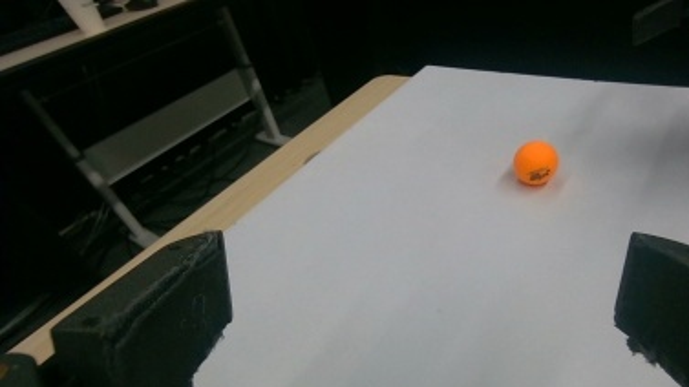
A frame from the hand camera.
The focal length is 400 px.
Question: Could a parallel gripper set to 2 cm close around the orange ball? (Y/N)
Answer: N.

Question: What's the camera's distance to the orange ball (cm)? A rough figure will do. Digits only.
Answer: 35

